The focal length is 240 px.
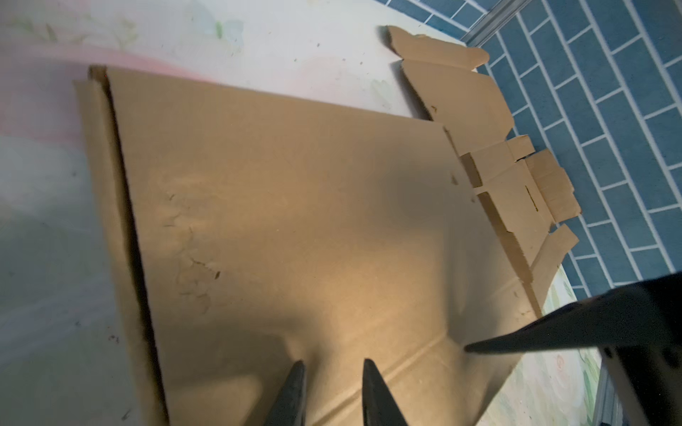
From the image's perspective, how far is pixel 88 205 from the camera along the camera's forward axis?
5.00 inches

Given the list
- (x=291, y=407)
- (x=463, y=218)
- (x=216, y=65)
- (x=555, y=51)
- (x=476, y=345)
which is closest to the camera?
(x=291, y=407)

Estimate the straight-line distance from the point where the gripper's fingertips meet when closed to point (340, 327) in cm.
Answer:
2.5

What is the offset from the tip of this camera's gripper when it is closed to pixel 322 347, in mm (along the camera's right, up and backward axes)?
(-3, 2, -15)

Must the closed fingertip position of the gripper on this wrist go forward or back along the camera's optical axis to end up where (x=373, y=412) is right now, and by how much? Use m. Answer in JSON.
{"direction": "back", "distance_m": 0.026}

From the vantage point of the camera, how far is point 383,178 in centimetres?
17.5

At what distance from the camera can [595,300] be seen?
126 millimetres

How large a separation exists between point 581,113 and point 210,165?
72.0 cm

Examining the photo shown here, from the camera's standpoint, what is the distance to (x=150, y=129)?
0.339 ft

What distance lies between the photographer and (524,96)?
1.833 ft

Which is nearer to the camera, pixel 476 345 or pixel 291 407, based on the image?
pixel 291 407

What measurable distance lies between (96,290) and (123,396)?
0.051 m

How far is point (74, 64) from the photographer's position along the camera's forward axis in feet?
0.462

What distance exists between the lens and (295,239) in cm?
12.1

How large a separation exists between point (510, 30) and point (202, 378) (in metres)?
0.814

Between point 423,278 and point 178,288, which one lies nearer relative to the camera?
point 178,288

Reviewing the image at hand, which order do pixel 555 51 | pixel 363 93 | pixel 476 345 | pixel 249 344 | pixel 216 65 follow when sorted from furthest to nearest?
pixel 555 51
pixel 363 93
pixel 216 65
pixel 476 345
pixel 249 344

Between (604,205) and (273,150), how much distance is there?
2.323 ft

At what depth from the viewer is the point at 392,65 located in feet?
1.121

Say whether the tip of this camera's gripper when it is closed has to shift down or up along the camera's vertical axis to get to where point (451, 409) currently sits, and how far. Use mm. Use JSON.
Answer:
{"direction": "down", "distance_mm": 43}

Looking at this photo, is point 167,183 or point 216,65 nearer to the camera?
point 167,183

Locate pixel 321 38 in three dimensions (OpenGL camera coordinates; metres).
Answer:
(-0.012, 0.206, -0.271)

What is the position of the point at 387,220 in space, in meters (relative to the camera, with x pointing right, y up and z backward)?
(0.038, 0.007, -0.161)

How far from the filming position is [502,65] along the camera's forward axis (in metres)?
0.577

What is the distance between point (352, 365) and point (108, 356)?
11.9 centimetres

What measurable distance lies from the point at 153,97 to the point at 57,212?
0.246 ft

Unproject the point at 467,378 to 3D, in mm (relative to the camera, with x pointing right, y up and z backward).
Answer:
(86, -86, -151)
